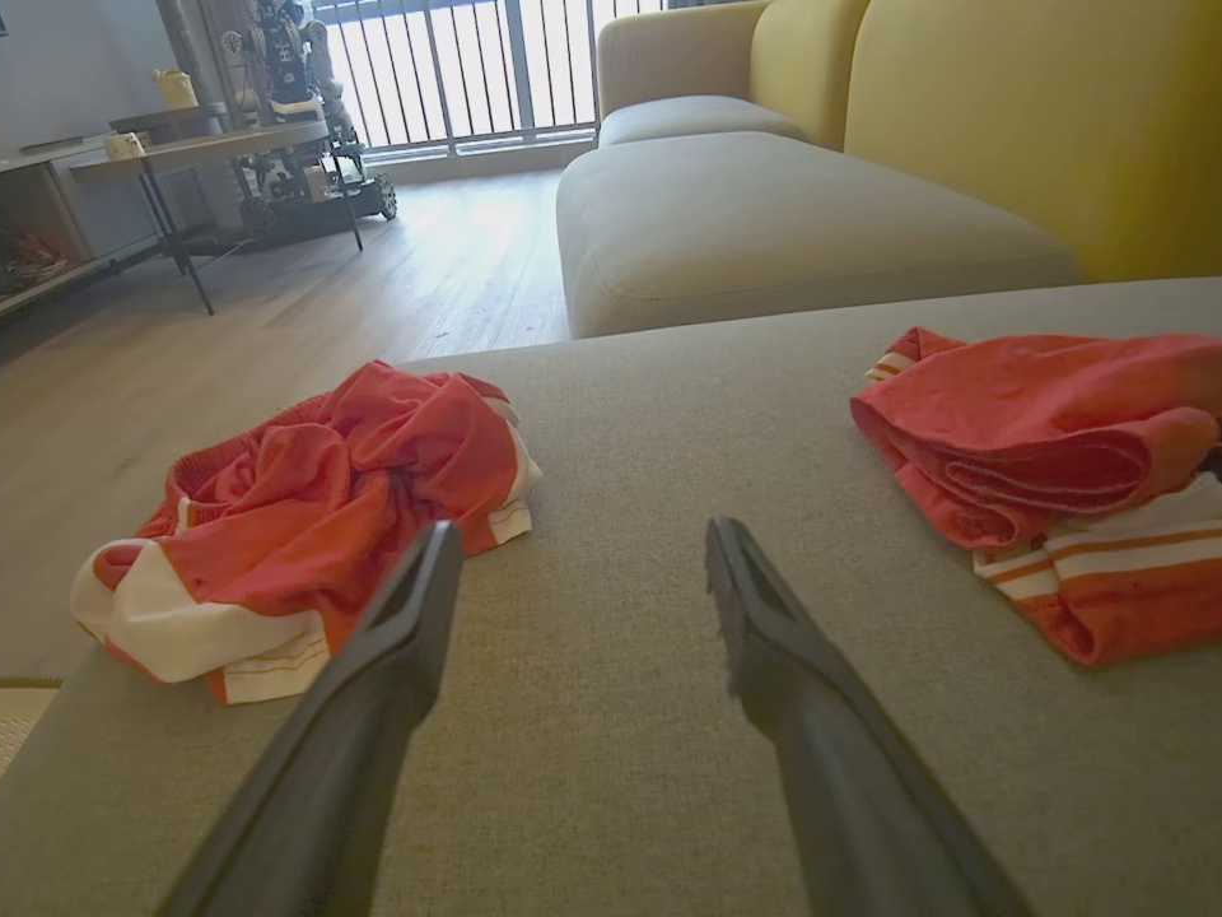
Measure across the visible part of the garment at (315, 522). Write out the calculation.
Actual span ≈ 19.3 cm
Edge pixels: (121, 660), (500, 391)
Span in pixels = √((500 − 121)² + (660 − 391)²) = 465 px
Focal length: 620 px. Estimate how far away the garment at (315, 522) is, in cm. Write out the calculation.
Distance = focal length × actual span / span in pixels = 620 × 19.3 / 465 = 25.7 cm
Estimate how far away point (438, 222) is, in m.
2.74
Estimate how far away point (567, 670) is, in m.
0.23
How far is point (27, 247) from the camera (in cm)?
195.6
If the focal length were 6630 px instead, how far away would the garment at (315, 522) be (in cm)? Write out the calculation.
Distance = focal length × actual span / span in pixels = 6630 × 19.3 / 465 = 275.2 cm
